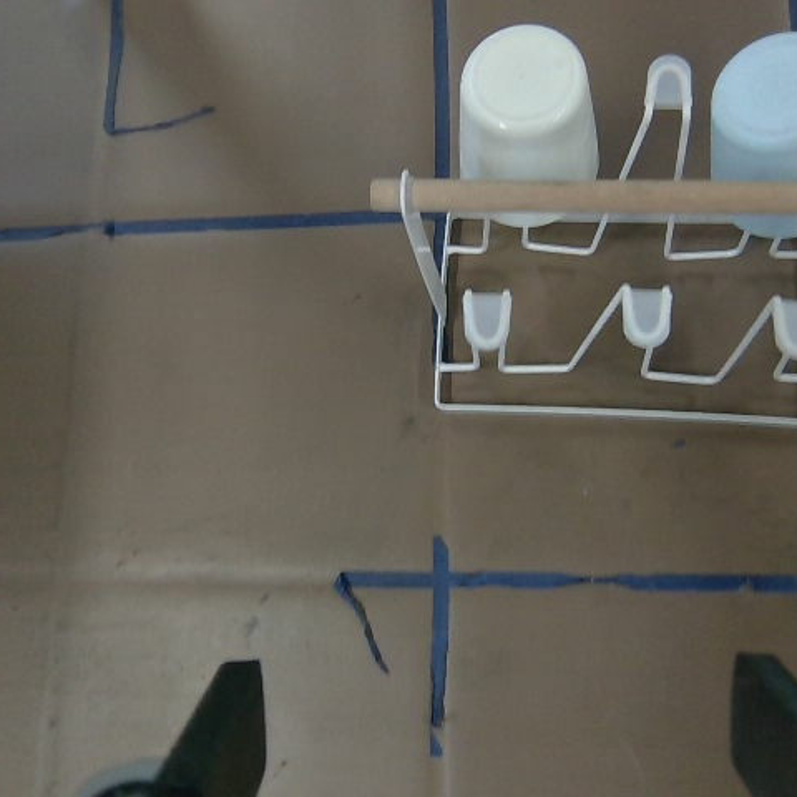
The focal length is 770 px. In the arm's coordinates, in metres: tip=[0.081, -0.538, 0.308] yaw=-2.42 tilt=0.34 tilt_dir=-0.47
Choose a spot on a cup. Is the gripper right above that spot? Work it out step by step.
Cup: at (527, 120)
Going straight down, the gripper lands at: (529, 600)
Error right in the image ≈ 0.012 m
Error up in the image ≈ 0.228 m
Image right, in the arm's axes = (cos(yaw), sin(yaw)) = (cos(-2.42), sin(-2.42)) = (-0.751, -0.661)
Image up, in the arm's axes = (-sin(yaw), cos(yaw)) = (0.661, -0.751)
Move = error right × image right + error up × image up = 0.012 × (-0.751, -0.661) + 0.228 × (0.661, -0.751) = (0.142, -0.179) m
Target = tip + move = (0.081, -0.538) + (0.142, -0.179) = (0.223, -0.717) m
Distance to move = √(0.142² + (-0.179)²) = 0.228 m
Lined up (within 0.02 m)? 0.228 ≥ 0.02, so no
